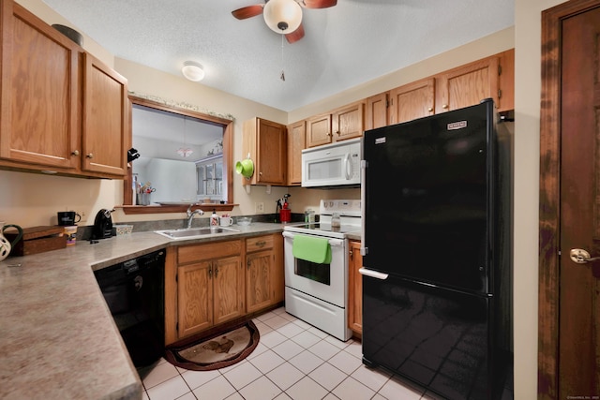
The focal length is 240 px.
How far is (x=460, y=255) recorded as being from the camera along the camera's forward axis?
1.34 metres

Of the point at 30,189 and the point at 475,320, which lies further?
the point at 30,189

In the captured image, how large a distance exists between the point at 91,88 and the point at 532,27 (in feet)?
8.21

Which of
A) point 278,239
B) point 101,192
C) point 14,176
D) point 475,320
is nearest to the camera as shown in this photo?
point 475,320

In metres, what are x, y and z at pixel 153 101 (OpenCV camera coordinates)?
(-1.42, -0.95, 2.35)

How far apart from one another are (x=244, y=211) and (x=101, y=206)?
4.64 feet

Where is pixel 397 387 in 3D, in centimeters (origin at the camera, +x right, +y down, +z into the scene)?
(62, 120, 157)

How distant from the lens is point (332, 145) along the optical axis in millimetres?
2418

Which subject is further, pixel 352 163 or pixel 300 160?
pixel 300 160

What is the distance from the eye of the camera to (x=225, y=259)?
2211 mm

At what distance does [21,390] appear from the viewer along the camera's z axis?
1.27 ft

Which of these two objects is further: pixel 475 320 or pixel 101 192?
pixel 101 192

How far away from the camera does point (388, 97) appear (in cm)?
221

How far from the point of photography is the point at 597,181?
1037 millimetres

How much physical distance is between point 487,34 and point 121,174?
3.01m

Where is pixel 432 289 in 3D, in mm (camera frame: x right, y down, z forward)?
(786, 533, 1445)

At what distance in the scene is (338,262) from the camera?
6.69 feet

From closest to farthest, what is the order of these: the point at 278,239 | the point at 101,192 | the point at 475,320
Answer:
the point at 475,320 < the point at 101,192 < the point at 278,239

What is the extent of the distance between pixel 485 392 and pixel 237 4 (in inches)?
106

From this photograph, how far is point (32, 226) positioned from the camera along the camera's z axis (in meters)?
1.64

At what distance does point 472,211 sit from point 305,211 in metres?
2.15

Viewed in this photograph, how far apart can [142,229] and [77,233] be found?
0.48 metres

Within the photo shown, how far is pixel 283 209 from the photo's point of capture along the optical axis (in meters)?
3.28
